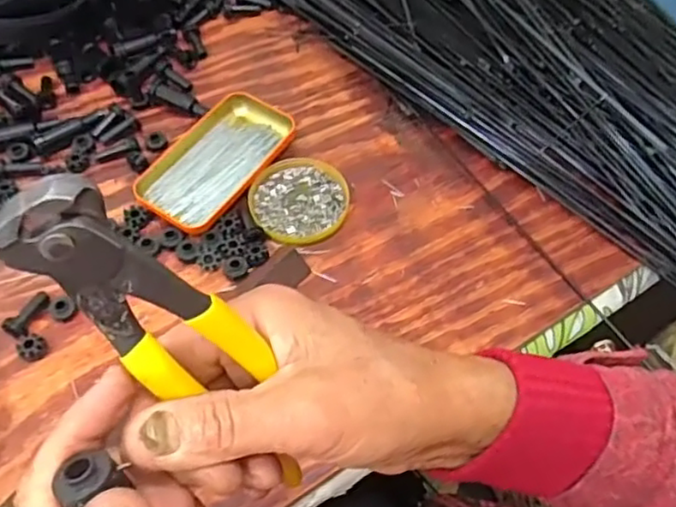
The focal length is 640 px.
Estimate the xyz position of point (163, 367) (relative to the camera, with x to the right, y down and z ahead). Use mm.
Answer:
(-60, 39, 224)

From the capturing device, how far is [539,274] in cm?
52.5

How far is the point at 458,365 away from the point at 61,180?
6.19 inches

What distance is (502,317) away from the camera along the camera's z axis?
1.650 ft

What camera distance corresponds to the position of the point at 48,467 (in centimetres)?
21.2

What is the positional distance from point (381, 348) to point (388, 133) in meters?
0.406

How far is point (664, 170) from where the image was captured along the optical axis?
54.9 cm

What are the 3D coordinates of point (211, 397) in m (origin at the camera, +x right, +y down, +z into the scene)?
(-0.043, 0.050, 0.223)

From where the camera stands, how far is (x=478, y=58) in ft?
2.008

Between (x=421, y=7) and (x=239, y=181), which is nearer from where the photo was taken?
(x=239, y=181)

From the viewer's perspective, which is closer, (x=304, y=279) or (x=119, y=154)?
(x=304, y=279)

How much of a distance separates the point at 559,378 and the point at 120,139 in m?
0.472

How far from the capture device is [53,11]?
64.6 centimetres

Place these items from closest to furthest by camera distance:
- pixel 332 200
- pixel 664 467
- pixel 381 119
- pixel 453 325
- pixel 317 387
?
pixel 317 387
pixel 664 467
pixel 453 325
pixel 332 200
pixel 381 119

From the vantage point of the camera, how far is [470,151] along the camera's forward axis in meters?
0.596

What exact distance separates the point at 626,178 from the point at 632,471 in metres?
0.342

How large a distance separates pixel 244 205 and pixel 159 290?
356 mm

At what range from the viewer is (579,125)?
57.5cm

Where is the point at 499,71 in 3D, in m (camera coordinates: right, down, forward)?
(0.153, -0.173, 0.605)

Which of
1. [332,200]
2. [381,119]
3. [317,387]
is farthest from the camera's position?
[381,119]

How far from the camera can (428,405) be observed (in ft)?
0.759

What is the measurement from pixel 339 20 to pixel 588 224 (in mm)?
312

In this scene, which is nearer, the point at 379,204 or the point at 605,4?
the point at 379,204
